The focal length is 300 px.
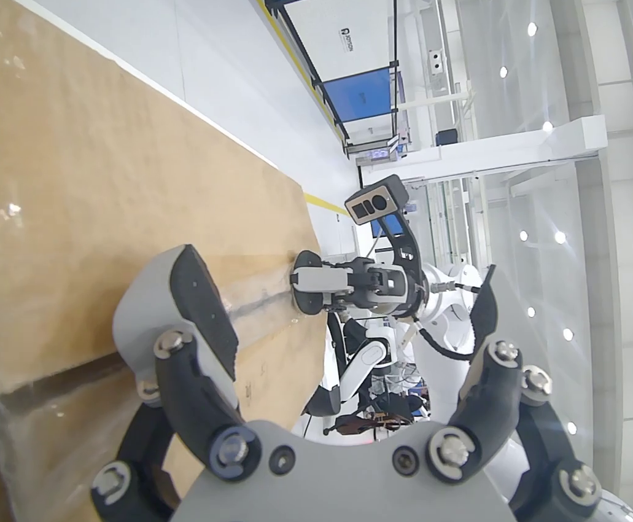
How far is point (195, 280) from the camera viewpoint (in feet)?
0.336

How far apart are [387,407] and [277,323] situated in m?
2.705

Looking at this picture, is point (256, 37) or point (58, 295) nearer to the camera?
point (58, 295)

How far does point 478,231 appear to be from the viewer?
6.850 metres

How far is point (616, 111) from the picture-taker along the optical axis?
168.27 inches

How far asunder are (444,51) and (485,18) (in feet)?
4.616

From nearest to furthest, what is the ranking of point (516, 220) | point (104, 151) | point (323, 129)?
point (104, 151), point (323, 129), point (516, 220)

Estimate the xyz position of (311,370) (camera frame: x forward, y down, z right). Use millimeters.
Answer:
(324, 120, -5)

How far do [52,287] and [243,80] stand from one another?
93.03 inches

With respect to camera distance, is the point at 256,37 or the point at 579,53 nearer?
the point at 256,37

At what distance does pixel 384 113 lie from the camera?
5.012 m

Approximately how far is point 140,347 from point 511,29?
8.077 meters

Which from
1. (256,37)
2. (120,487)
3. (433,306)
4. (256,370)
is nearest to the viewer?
(120,487)

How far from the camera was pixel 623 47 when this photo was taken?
4.041 metres

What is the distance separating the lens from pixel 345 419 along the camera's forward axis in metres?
2.604

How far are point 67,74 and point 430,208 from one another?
721.9cm

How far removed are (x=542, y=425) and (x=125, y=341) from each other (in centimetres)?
11.5

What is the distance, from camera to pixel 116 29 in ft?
3.473

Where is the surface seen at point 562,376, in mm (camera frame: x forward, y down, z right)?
(5523, 2428, 5114)

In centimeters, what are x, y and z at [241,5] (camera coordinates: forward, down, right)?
(208.3, -187.5, -56.2)

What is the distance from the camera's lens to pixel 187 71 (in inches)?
57.43

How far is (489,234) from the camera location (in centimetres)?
675.4

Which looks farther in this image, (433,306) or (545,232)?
(545,232)
